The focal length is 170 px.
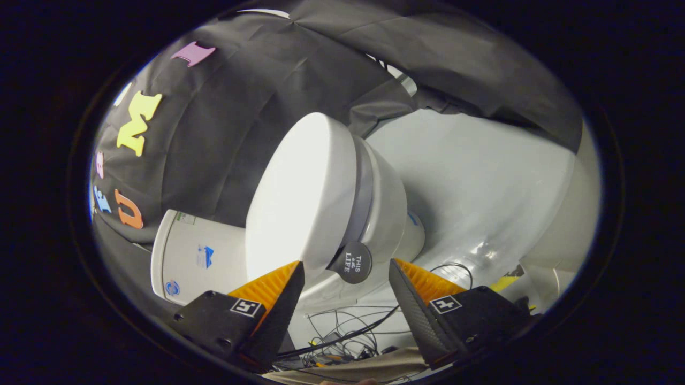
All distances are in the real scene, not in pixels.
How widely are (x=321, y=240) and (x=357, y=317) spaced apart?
0.644 meters

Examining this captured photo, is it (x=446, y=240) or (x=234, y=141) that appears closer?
(x=446, y=240)

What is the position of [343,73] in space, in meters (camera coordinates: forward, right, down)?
(0.613, -0.017, -0.655)

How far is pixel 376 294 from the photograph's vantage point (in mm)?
540

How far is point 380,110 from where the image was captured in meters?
0.784

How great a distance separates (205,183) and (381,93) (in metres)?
1.098

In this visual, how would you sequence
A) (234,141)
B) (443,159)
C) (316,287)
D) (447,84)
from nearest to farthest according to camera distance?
1. (316,287)
2. (447,84)
3. (443,159)
4. (234,141)

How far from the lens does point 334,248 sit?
17.7 centimetres

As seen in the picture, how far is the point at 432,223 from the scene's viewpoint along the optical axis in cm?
52.3

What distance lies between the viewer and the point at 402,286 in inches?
4.22

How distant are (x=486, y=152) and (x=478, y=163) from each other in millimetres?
62

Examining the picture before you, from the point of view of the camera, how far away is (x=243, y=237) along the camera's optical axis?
49.2 centimetres

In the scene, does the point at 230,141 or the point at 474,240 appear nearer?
the point at 474,240

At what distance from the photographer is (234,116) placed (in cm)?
61.3

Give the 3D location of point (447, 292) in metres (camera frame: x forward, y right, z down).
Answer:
(0.080, 0.066, 0.074)

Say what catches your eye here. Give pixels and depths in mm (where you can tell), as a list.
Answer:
- pale floor [481,181]: 431 mm
- small round dark knob [354,262]: 163 mm
- yellow scrap [502,282]
- white toilet [386,214]

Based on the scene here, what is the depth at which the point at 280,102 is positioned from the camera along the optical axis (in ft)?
2.257

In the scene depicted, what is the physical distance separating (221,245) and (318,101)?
0.836 meters
